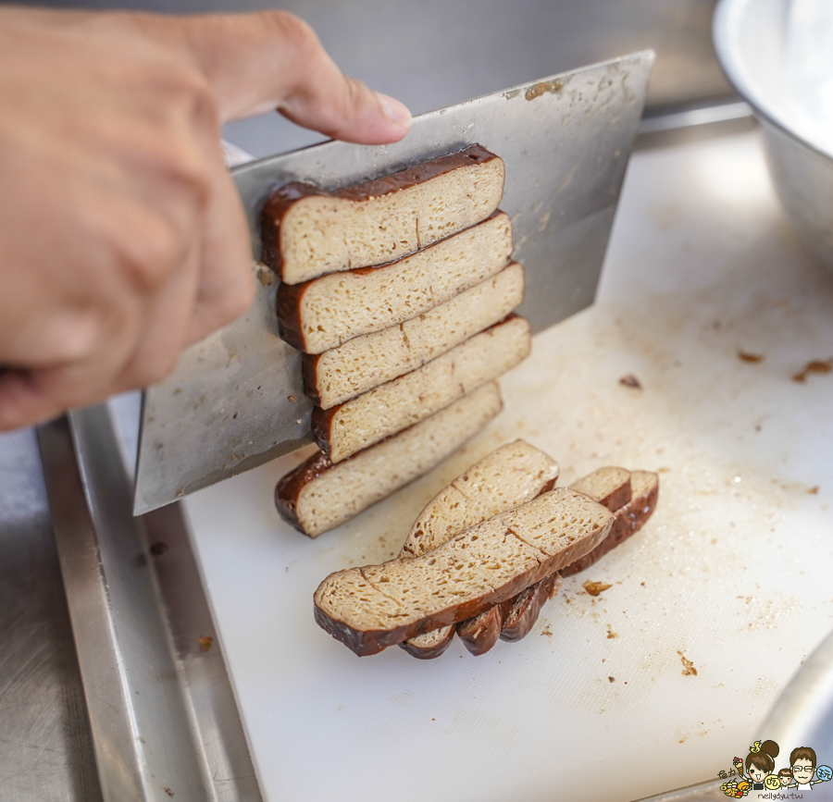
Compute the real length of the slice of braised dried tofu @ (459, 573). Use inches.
3.6 inches
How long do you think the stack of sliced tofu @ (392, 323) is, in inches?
4.5 inches
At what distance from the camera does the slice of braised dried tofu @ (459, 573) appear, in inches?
13.1 inches
